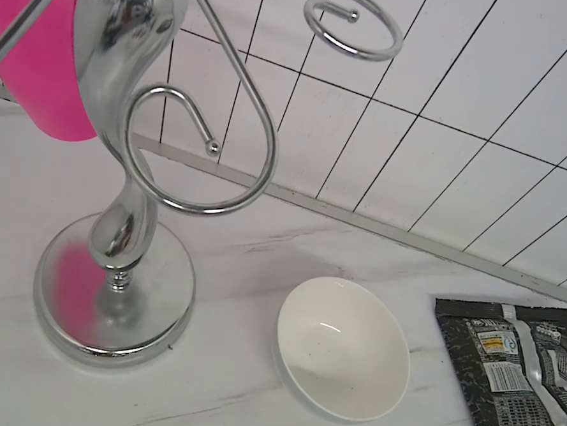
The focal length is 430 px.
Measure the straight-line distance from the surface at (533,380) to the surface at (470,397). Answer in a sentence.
The distance from the surface at (533,380) to the surface at (470,397) is 7.4 centimeters.
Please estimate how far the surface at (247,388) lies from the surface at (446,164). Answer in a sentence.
Between the surface at (247,388) and the surface at (446,164), the distance is 31.7 centimeters.
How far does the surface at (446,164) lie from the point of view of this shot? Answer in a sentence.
The picture puts the surface at (446,164) at a depth of 51.5 centimeters.
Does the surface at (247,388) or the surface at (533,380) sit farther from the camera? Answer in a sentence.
Of the pair the surface at (247,388) and the surface at (533,380), the one farther out is the surface at (533,380).
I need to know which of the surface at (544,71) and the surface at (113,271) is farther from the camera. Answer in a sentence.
Out of the surface at (544,71) and the surface at (113,271), the one further from the camera is the surface at (544,71).
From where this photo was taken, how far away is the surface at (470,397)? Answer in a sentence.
From the viewpoint of this photo, the surface at (470,397) is 44.4 centimeters away.
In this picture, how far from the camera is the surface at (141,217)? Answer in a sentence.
The surface at (141,217) lies at roughly 31.1 centimeters from the camera.
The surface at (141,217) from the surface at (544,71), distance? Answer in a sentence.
The estimated distance from the surface at (544,71) to the surface at (141,217) is 37.7 centimeters.
